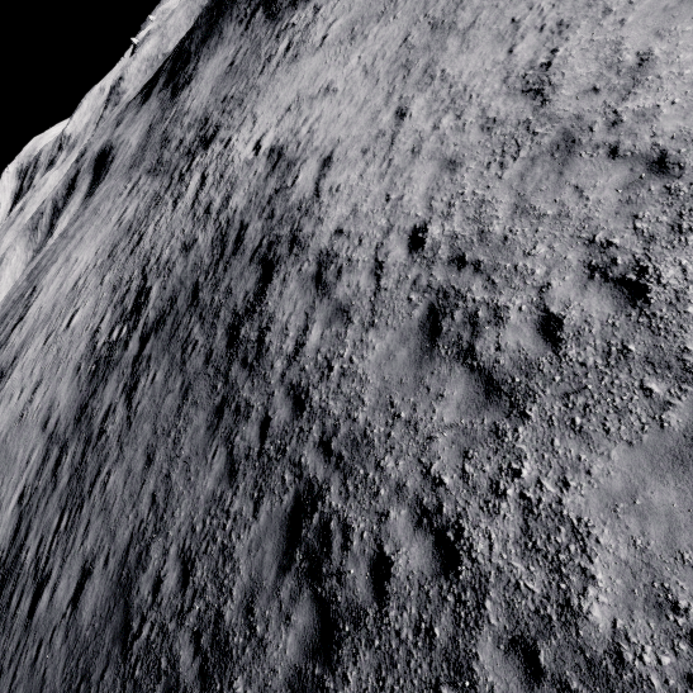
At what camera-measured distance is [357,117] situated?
1396 centimetres

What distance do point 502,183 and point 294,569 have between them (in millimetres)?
7841

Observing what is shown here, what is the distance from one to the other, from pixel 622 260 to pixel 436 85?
8.84m

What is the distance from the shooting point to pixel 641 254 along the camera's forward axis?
17.6 feet

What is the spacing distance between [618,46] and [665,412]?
7610 mm

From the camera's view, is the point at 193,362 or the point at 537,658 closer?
the point at 537,658

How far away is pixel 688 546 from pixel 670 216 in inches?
165

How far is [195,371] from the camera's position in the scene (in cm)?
1189

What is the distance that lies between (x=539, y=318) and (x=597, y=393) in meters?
1.41

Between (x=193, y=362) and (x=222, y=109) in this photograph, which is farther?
(x=222, y=109)

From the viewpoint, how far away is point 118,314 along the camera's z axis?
63.6ft

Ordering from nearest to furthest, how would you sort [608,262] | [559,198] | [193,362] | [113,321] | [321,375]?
1. [608,262]
2. [559,198]
3. [321,375]
4. [193,362]
5. [113,321]

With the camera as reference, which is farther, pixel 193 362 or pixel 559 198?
pixel 193 362

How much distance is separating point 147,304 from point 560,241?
16.2 metres

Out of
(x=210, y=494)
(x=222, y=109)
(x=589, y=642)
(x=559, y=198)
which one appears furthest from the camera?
(x=222, y=109)

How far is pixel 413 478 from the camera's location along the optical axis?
19.0 feet

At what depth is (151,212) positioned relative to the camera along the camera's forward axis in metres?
26.3

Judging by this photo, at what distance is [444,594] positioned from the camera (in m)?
4.79

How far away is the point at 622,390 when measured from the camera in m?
4.67

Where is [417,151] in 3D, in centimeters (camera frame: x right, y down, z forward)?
(179, -489, 1038)

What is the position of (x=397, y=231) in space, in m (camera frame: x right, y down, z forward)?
(1.12, -2.53, 9.05)

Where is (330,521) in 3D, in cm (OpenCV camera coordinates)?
(-26, 281, 638)

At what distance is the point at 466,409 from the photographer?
19.0 ft
